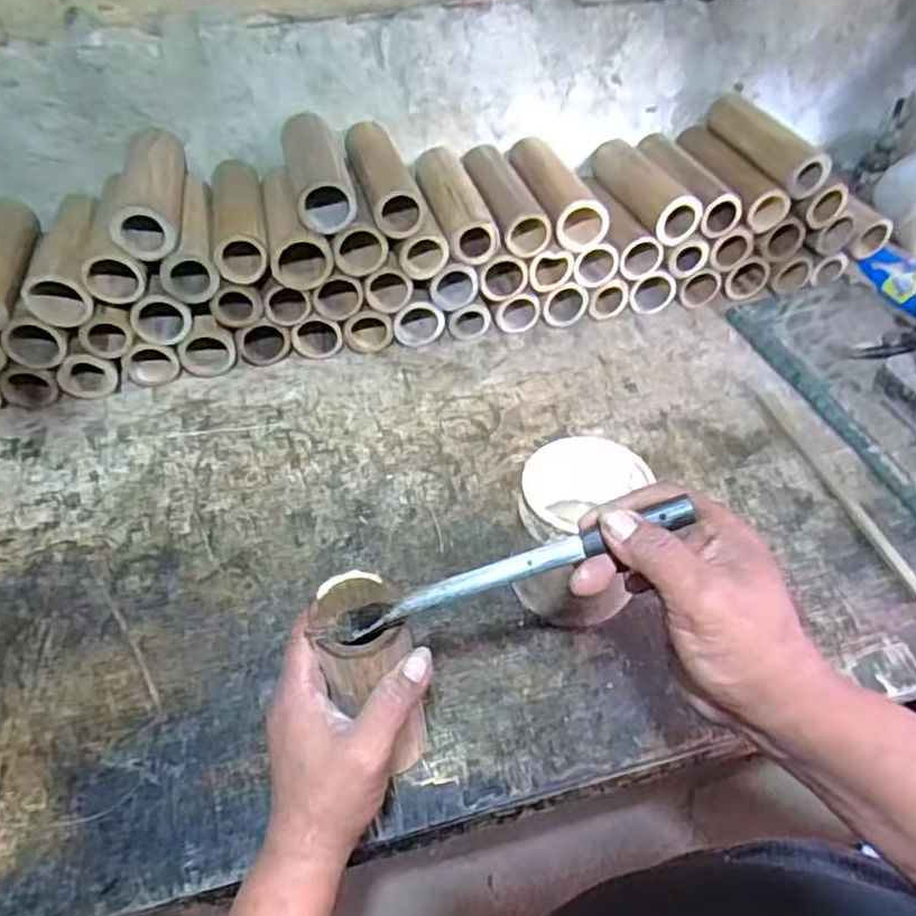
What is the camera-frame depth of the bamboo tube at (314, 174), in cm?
75.2
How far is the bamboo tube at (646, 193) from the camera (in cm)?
85.8
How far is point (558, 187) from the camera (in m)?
0.801
